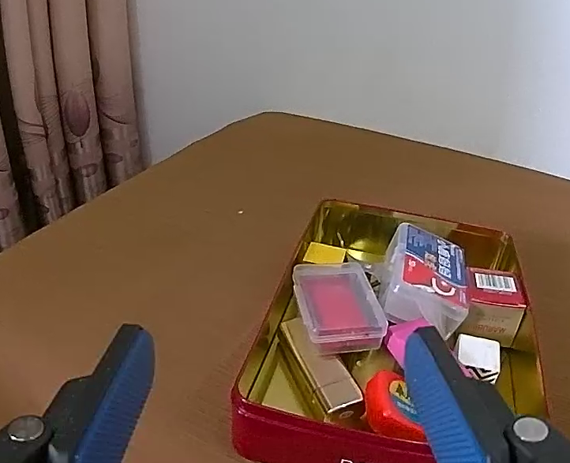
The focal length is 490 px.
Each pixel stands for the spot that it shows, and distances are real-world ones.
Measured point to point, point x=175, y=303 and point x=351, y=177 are 12.4 inches apart.
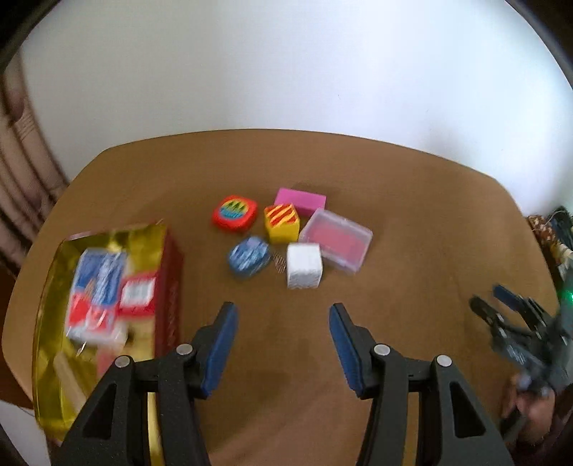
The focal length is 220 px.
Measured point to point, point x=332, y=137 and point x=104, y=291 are 18.0 inches apart.
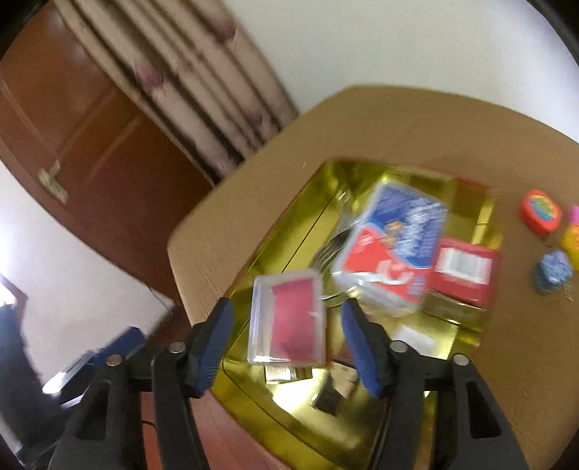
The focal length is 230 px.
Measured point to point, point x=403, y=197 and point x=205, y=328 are 6.4 inches apart.
